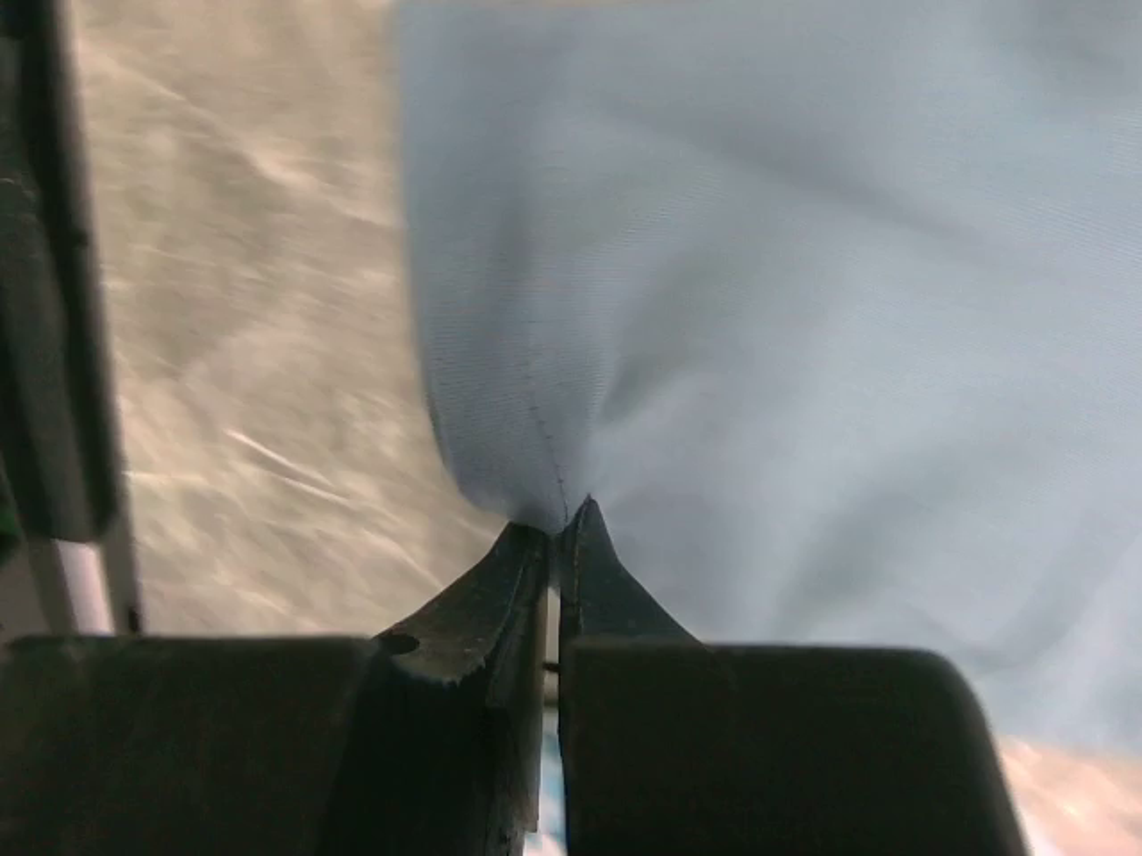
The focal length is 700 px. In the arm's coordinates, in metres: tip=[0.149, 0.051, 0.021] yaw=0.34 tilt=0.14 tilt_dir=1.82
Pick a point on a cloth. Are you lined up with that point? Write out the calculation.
Cloth: at (536, 446)
Spot straight below the gripper: (561, 458)
Offset right in the picture ≈ -0.005 m
Offset up in the picture ≈ 0.004 m
Picture right, in the arm's axes = (cos(yaw), sin(yaw)) = (cos(0.34), sin(0.34)) = (0.943, 0.333)
Picture up, in the arm's axes = (-sin(yaw), cos(yaw)) = (-0.333, 0.943)
Move = offset right × picture right + offset up × picture up = -0.005 × (0.943, 0.333) + 0.004 × (-0.333, 0.943) = (-0.006, 0.002) m
Goal = tip + move = (0.149, 0.051) + (-0.006, 0.002) = (0.143, 0.053) m
Distance to move = √((-0.006)² + 0.002²) = 0.006 m
Lined up (within 0.02 m)? 0.006 < 0.02, so yes
